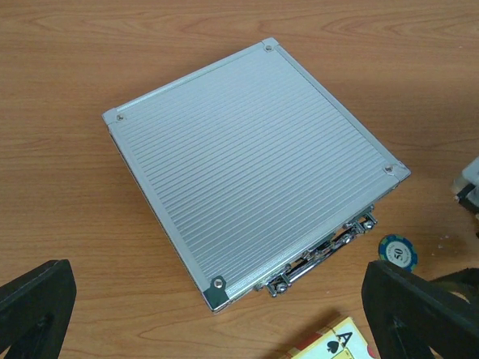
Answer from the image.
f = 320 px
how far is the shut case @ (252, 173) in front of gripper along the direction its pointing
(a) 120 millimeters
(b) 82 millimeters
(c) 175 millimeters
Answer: (c) 175 millimeters
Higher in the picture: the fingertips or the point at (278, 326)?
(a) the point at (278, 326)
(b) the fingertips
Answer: (b) the fingertips
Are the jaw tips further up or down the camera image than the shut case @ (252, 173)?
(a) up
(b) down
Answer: (b) down
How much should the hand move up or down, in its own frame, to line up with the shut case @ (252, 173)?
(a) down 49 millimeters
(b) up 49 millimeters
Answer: (a) down 49 millimeters
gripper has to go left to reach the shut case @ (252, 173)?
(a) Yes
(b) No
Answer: (b) No
